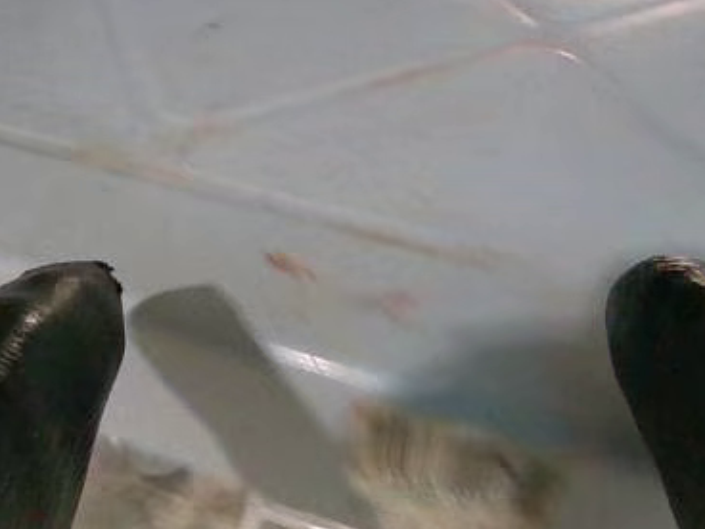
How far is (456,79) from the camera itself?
0.667ft

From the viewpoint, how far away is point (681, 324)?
0.284 feet

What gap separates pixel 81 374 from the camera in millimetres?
87

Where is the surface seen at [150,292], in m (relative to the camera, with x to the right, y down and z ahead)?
(-0.034, 0.005, 0.129)

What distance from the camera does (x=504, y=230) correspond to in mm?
148

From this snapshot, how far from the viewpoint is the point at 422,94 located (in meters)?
0.196

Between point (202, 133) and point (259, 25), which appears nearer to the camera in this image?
point (202, 133)

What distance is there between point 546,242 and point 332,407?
0.054 metres

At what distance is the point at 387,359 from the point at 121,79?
0.119 m

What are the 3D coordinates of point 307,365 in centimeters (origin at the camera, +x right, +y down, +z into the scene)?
(-0.7, 1.5, 11.8)

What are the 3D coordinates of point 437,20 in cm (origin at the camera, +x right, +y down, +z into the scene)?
(2.6, -7.3, 23.3)

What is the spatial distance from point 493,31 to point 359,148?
78 mm

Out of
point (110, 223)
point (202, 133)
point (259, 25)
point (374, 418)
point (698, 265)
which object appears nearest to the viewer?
point (698, 265)

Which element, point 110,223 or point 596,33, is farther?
point 596,33

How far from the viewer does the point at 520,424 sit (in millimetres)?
108

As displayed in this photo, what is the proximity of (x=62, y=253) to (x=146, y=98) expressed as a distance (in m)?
0.067

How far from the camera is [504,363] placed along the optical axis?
0.117 meters

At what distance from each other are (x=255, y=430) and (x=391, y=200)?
5.5 cm

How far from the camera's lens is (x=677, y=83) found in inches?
8.01

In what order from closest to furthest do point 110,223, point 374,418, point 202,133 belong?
point 374,418 → point 110,223 → point 202,133

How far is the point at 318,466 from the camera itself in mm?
125

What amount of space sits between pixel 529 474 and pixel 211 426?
5.2 cm

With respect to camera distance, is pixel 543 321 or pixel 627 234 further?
pixel 627 234
